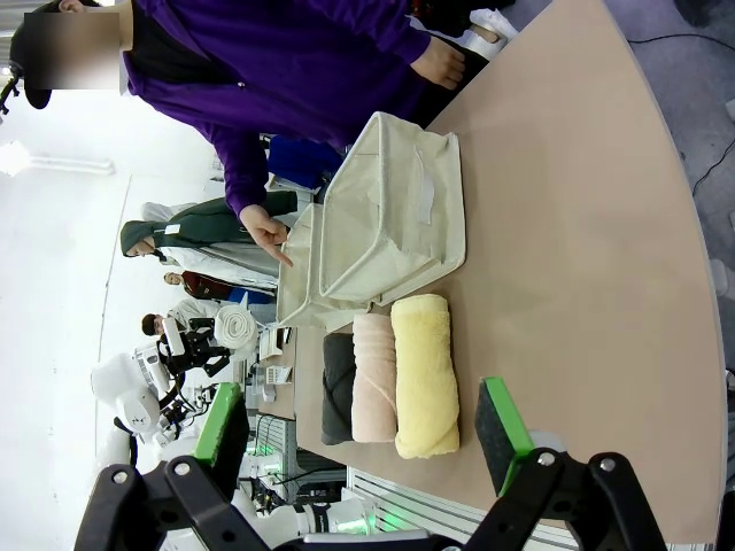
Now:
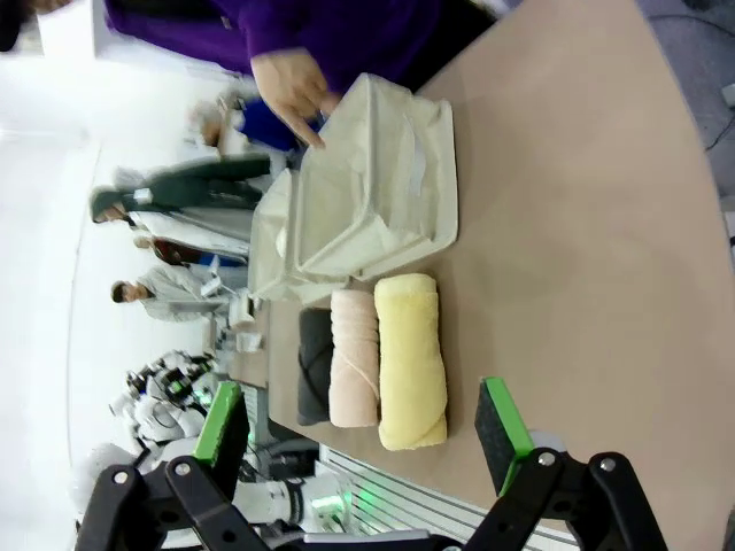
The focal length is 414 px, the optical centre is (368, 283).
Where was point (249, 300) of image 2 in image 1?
[278, 331]
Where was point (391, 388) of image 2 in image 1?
[405, 399]
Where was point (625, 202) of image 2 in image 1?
[610, 214]
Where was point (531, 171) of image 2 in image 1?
[528, 193]
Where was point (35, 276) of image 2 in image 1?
[65, 308]
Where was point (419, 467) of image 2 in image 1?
[435, 478]
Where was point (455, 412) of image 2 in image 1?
[467, 423]
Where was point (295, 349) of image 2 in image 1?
[320, 373]
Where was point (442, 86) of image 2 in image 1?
[448, 119]
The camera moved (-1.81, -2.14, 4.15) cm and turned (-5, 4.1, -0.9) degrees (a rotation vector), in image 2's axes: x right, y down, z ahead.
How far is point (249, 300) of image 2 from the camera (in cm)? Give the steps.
Same point in image 1: (278, 331)
Lens distortion: small
With the camera's turn undone = (278, 331) rotated by (5, -4.1, 0.9) degrees = (247, 294)
Shift in y = 294 - 300 = -6 px, too small to triangulate
Depth by eye ≈ 242.0 cm
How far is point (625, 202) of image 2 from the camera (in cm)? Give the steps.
Same point in image 1: (610, 214)
Lens distortion: too large to triangulate
Depth by eye ≈ 30.8 cm
